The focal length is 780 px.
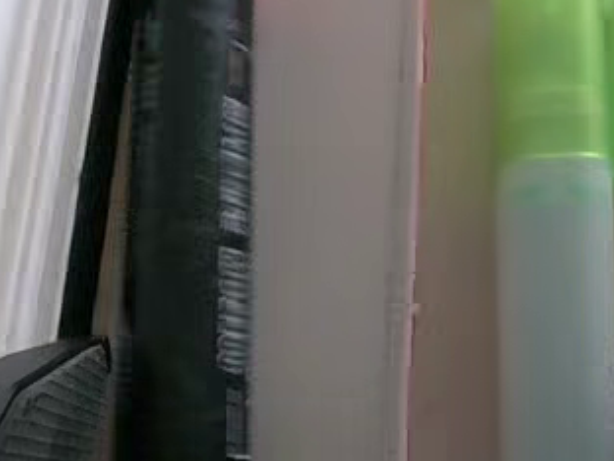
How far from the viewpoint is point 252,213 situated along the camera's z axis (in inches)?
4.31

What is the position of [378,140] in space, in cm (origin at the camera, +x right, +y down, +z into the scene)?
(1.0, -1.3, 11.3)

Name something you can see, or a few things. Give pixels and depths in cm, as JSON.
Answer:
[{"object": "light green marker", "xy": [559, 400], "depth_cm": 9.9}]

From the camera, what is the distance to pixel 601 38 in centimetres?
11.5

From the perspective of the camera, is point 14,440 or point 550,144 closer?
point 14,440

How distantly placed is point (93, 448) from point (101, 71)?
5.3 centimetres

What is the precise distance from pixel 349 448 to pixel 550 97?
0.186 ft

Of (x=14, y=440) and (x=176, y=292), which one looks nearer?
(x=14, y=440)

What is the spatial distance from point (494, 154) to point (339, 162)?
27 mm

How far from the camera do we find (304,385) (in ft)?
0.34

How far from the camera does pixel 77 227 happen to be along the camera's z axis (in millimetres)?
111

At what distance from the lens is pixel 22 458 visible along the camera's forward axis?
70 mm

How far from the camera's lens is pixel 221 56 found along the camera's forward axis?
10.9 cm

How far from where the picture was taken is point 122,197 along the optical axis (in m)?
0.11

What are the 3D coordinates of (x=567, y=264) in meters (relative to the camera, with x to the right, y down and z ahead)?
(0.035, 0.005, 0.104)

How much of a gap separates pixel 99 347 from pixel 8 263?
0.02 m

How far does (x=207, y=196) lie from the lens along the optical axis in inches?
4.14
